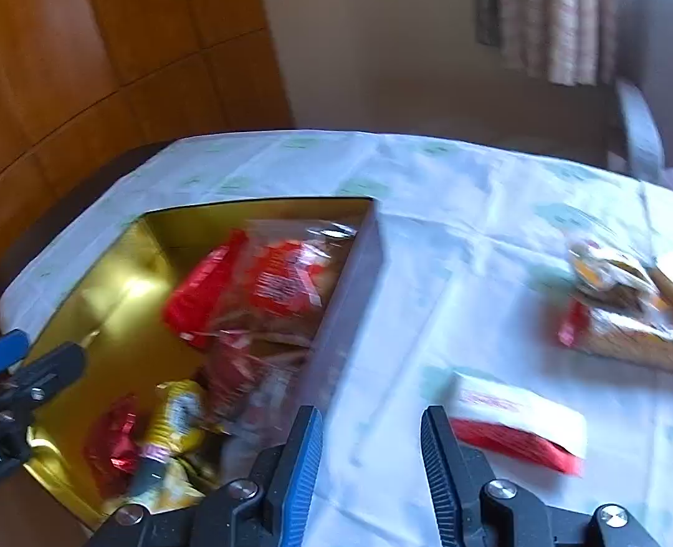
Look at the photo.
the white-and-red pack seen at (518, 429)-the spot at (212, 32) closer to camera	white-and-red pack seen at (518, 429)
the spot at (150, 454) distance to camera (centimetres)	17.8
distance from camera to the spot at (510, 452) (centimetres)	17.0
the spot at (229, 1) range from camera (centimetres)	128.9
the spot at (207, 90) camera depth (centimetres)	138.7
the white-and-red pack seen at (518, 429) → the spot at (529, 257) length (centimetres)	16.2
